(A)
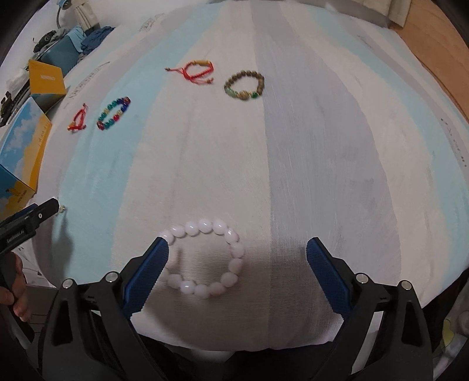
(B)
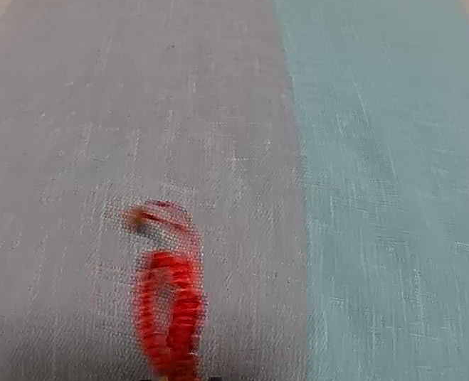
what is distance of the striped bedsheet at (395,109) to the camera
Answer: 0.193 metres
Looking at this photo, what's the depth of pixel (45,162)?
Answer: 0.151 metres
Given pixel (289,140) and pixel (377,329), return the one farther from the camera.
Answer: Pixel (289,140)
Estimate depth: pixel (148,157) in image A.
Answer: 0.180 metres
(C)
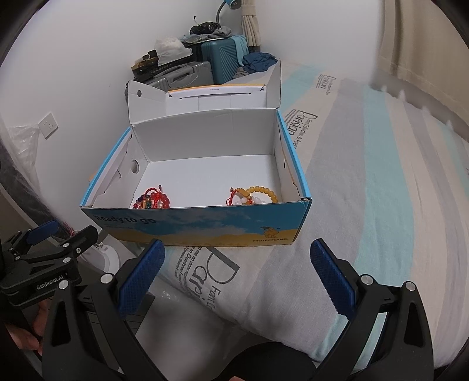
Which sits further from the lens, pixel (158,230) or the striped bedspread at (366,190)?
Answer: The striped bedspread at (366,190)
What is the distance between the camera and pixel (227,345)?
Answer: 0.559 metres
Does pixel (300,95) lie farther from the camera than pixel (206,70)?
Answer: No
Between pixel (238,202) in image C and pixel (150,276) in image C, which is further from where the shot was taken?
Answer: Pixel (238,202) in image C
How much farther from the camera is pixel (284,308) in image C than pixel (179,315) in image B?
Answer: 0.101 metres
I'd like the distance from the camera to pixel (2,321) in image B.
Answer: 0.117 metres
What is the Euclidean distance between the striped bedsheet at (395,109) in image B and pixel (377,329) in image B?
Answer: 0.105 metres
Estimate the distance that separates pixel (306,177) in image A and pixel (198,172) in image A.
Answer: 0.103 metres
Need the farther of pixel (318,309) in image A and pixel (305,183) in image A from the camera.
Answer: Pixel (305,183) in image A
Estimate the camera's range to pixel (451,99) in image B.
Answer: 0.207 metres
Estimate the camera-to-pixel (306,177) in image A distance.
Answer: 0.164 metres
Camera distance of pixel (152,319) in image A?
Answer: 0.116 metres
